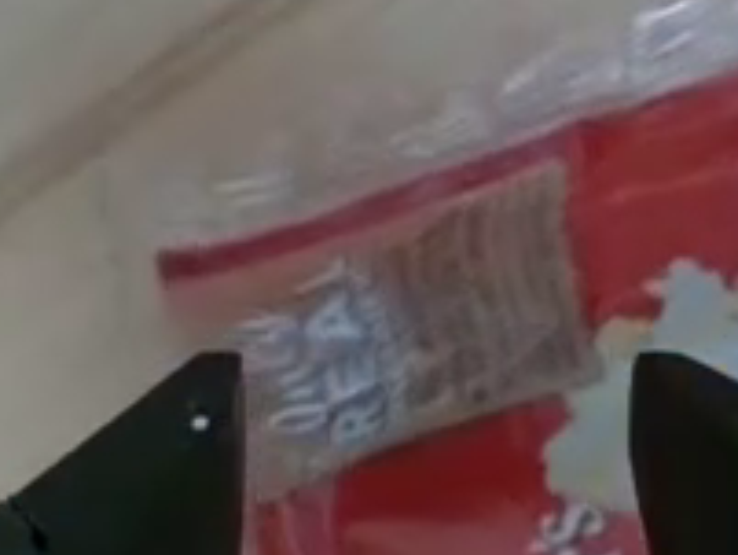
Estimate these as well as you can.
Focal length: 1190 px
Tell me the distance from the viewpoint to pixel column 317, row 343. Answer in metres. About 0.130 metres.
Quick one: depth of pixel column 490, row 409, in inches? 5.3 inches or so.
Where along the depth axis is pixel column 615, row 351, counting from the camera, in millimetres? Somewhere near 137 millimetres.
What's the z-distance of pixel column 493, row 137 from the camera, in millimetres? Around 133 millimetres.
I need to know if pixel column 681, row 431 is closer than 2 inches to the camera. nope
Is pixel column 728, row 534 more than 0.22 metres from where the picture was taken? nope
